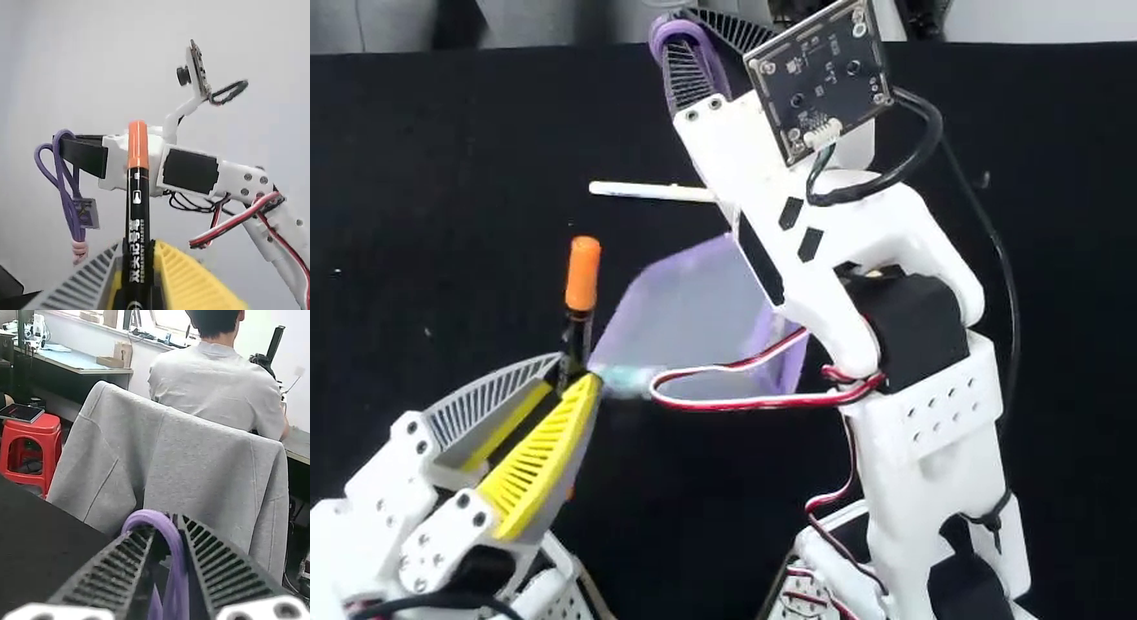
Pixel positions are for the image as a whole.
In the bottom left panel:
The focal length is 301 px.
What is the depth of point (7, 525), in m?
0.541
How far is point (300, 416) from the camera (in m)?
1.816
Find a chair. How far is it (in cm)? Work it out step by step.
Location: (163, 470)
Edge pixels: (65, 444), (287, 521)
Size in pixels = sqrt((287 - 65)**2 + (521 - 444)**2) = 235 px
Physical size ~ 53.5 cm
Distance from the camera = focal length * physical size / size in pixels = 301 * 53.5 / 235 = 68.5 cm
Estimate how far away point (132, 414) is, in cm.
65.5
